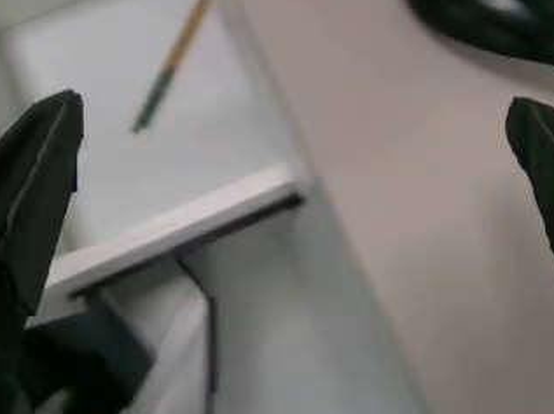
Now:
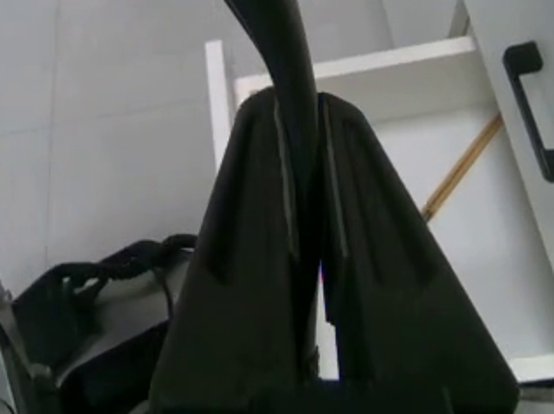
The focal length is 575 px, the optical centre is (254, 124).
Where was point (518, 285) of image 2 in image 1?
[258, 117]
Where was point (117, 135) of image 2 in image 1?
out of view
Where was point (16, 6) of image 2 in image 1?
out of view
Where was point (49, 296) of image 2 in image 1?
out of view
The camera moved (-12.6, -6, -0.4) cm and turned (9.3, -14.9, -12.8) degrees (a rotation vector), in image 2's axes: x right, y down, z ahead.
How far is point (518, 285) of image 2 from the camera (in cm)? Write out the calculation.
In image 1: (258, 117)
Lens distortion: small
Without the rotation = (258, 117) rotated by (-9.3, 14.9, 12.8) degrees = (402, 231)
Parallax in x = 402 - 518 = -116 px
Pixels from centre = 402 - 254 = 148 px
Depth = (focal length * move right - pixels from centre * move ahead) / parallax = (575 * (-12.6) - 148 * (-0.4)) / (-116) = (-7245 - (-59.2)) / (-116) = -7185.8 / (-116) = 61.9 cm
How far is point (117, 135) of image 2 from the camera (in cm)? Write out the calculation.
In image 1: out of view, so can't triangulate
Depth: about 124.1 cm
